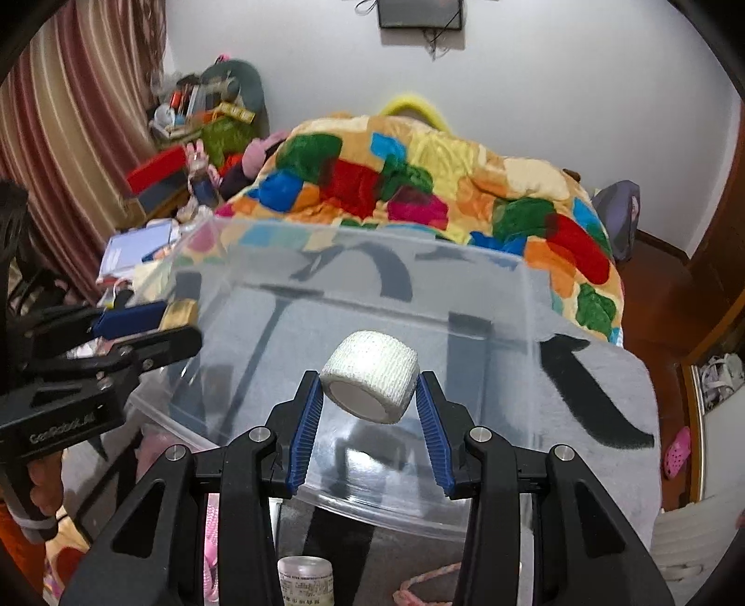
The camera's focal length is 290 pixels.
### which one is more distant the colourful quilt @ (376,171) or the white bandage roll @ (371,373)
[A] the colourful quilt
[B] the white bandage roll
A

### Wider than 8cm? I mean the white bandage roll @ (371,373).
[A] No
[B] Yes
A

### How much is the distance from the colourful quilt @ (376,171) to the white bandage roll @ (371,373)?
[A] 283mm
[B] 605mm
B

